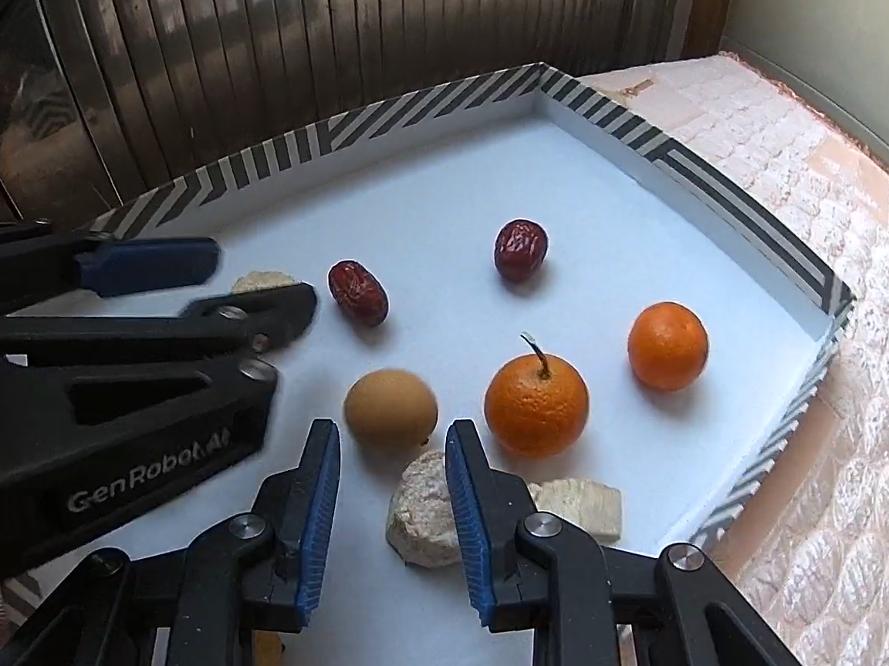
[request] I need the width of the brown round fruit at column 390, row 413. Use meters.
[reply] 0.026 m.
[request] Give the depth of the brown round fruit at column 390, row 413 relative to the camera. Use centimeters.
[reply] 12.2 cm.
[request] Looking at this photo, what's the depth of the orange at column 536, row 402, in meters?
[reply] 0.126 m.
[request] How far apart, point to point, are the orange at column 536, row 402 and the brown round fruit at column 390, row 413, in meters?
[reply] 0.041 m.
